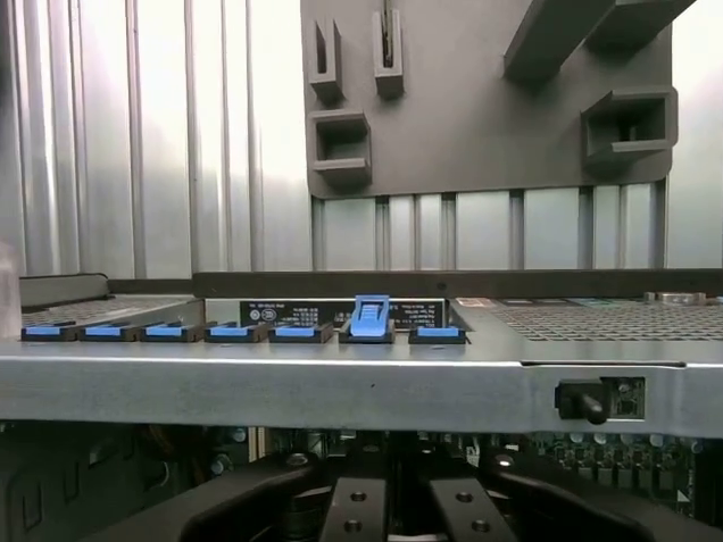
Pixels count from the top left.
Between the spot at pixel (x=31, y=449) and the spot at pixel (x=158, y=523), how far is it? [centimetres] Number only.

11.2

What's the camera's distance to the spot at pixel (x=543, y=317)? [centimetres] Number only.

17.9

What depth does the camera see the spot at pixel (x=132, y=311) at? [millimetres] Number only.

212

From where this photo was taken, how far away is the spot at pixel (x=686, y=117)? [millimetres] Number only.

256

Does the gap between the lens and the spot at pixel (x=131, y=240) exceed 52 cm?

no

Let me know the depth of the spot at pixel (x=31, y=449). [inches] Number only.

6.0

